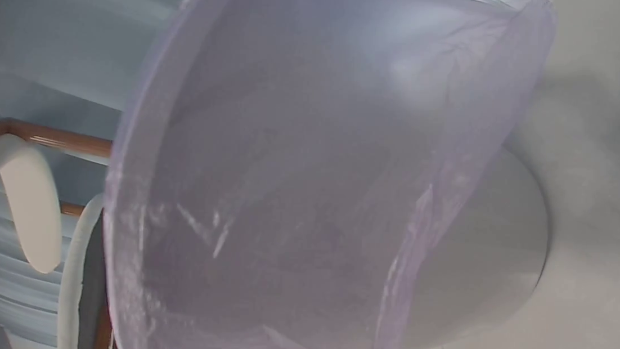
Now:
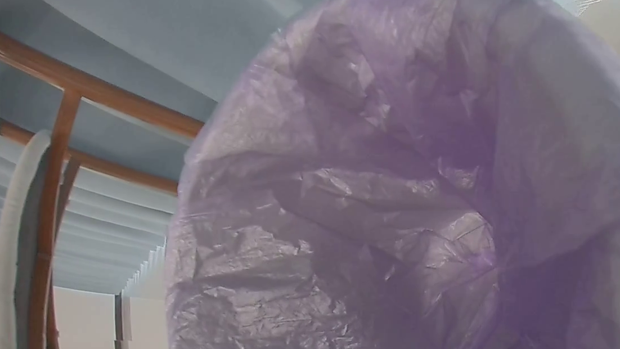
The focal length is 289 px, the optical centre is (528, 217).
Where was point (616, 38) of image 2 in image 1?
out of view
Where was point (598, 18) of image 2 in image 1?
out of view
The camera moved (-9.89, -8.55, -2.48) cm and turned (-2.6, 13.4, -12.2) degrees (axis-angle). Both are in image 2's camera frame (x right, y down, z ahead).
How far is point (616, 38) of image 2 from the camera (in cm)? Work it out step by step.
Same point in image 1: out of view, so can't triangulate
Depth ≈ 32.6 cm
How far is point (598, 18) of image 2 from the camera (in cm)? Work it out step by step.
Same point in image 1: out of view, so can't triangulate
Depth ≈ 34.1 cm
